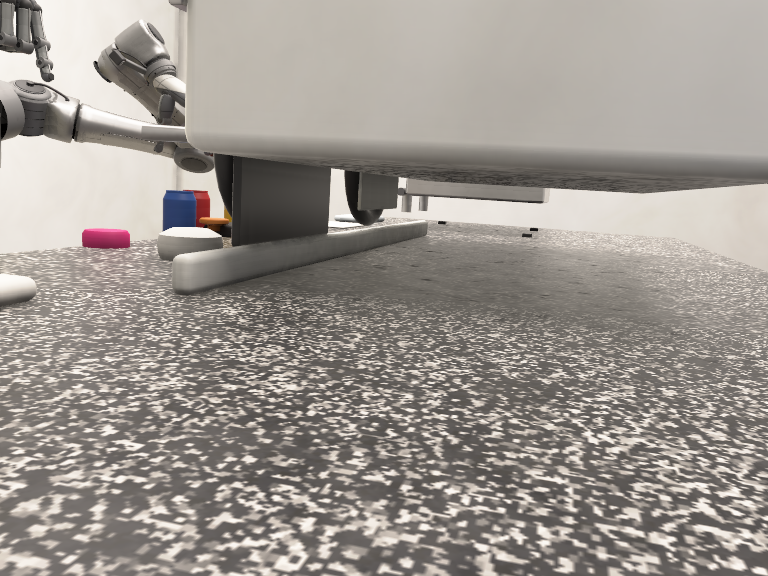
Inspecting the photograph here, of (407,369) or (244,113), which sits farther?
(244,113)

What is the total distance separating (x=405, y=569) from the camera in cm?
22.7

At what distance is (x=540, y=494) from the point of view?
29.1cm

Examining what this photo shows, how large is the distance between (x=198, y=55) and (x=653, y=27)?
43.2 cm

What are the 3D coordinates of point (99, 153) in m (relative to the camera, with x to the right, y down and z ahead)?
(-1.384, -0.654, 3.230)

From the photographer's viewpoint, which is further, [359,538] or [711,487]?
[711,487]

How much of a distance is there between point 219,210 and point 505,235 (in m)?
2.159

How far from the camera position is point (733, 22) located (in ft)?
1.788

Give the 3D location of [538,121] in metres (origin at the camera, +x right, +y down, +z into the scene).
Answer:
(0.139, -0.149, 0.596)

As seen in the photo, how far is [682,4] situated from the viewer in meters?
0.553

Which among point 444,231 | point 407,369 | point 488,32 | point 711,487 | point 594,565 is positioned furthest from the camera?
point 444,231

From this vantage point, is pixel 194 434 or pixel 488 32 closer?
pixel 194 434

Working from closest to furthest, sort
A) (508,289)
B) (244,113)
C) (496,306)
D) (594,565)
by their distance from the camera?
(594,565)
(244,113)
(496,306)
(508,289)

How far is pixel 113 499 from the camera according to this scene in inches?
10.37

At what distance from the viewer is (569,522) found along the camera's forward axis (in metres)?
0.268

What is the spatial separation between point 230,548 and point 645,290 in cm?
89.4

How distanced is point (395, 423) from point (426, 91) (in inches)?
14.22

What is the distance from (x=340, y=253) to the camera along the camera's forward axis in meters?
1.176

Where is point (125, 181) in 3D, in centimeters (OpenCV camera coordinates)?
(-133.9, -55.1, 343.9)

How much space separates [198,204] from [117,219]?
7.545 ft

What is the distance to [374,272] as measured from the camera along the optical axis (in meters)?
1.017

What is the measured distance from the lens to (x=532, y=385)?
0.459m

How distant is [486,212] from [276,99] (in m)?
2.848
